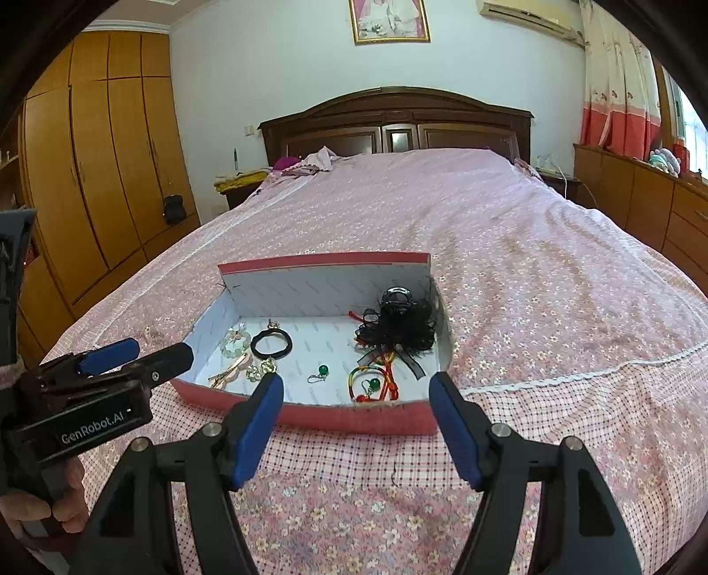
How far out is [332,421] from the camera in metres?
0.197

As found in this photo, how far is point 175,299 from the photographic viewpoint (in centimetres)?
44.7

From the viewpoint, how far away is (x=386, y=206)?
73.8 cm

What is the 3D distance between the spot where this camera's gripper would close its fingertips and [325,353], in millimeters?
167

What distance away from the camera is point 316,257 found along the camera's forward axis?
302 millimetres

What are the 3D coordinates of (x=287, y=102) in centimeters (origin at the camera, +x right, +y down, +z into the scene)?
(-51.2, -155.9, 159.2)

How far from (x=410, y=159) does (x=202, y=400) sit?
155.0cm

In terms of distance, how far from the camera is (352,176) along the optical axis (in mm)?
1248

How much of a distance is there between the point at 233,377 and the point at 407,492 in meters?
0.212

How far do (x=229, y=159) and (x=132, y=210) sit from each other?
0.933 metres

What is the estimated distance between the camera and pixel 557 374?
212 millimetres

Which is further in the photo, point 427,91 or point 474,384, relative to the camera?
point 427,91

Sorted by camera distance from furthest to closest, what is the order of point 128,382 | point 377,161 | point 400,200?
1. point 377,161
2. point 400,200
3. point 128,382

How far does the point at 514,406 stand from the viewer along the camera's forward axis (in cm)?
19.7

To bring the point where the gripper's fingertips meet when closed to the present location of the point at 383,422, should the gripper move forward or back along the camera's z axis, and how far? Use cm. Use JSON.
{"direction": "forward", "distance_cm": 6.1}

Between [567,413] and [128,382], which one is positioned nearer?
[128,382]

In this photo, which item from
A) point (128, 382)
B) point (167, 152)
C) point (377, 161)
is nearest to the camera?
point (128, 382)

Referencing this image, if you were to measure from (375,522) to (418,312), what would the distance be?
0.195m

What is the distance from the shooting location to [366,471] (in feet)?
0.598

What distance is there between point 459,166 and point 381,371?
1368mm

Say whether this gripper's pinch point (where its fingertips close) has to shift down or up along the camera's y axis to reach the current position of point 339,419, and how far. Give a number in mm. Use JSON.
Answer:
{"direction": "down", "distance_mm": 48}

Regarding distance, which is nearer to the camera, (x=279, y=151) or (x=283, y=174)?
(x=283, y=174)

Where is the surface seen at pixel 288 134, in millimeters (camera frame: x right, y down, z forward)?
(-500, -1311, 1718)

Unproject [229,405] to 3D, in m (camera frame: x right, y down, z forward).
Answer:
(-0.115, 0.091, 0.220)

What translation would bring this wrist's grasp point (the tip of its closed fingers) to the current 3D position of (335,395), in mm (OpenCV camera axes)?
(-19, 46, 114)

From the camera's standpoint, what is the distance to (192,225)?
2.136 metres

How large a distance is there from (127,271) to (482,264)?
7.142 feet
